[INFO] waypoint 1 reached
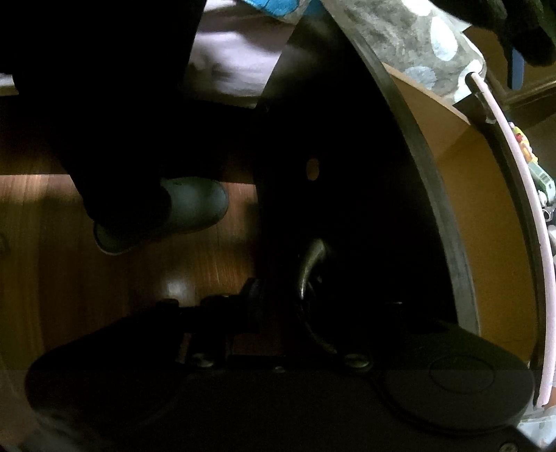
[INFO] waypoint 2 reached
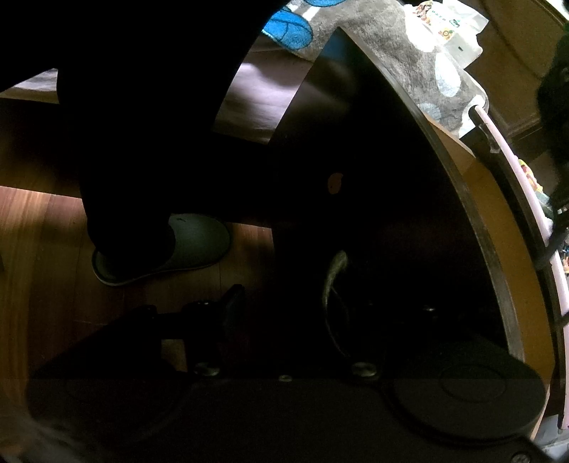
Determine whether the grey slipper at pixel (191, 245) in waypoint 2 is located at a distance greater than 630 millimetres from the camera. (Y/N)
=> N
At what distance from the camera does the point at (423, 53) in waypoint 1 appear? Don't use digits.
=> two hundred eighty millimetres
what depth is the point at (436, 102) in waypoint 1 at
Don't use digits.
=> two hundred thirty-nine millimetres
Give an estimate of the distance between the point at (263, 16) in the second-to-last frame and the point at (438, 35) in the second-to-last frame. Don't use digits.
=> two hundred seventy millimetres
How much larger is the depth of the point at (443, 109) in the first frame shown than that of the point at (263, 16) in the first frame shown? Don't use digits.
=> forty-three millimetres
